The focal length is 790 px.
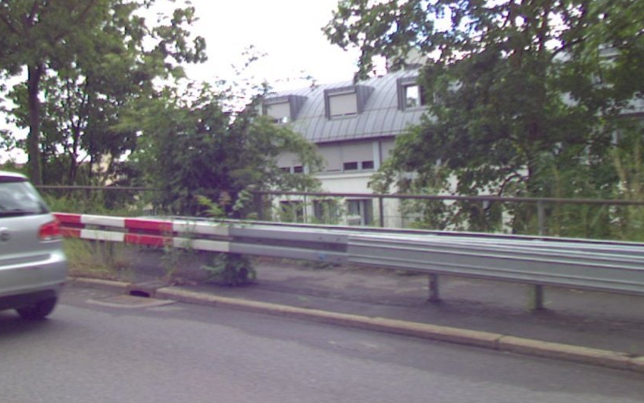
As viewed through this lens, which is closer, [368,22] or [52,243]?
[52,243]

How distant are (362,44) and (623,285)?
50.2 ft

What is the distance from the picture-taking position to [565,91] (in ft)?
71.4

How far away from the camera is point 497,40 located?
1717 centimetres

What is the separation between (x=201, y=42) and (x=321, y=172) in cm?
1656

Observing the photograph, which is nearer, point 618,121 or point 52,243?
point 52,243

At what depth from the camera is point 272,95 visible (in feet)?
38.0

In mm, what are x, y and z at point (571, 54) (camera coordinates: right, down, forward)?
(6136, -3584, 20191)

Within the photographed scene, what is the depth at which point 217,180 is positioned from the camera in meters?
11.7

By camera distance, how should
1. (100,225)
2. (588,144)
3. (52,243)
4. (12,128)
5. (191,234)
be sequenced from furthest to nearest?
(12,128) > (588,144) > (191,234) > (100,225) > (52,243)

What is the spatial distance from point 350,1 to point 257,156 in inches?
390

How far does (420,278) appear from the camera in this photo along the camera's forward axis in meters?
9.24

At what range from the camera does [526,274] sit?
6.96 metres

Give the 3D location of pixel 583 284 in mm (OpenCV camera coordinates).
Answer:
(2071, 627, 6631)

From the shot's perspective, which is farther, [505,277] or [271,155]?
[271,155]

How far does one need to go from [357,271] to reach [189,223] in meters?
2.13

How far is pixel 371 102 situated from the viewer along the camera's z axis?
45214 mm

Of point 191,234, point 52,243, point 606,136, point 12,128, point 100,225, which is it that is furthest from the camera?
point 12,128

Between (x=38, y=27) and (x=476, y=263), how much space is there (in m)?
14.4

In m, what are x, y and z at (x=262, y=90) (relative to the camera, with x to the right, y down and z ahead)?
(-0.90, -1.60, 11.57)

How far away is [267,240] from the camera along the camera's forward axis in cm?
868

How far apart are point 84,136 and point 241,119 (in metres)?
20.2

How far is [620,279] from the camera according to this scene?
21.5 feet
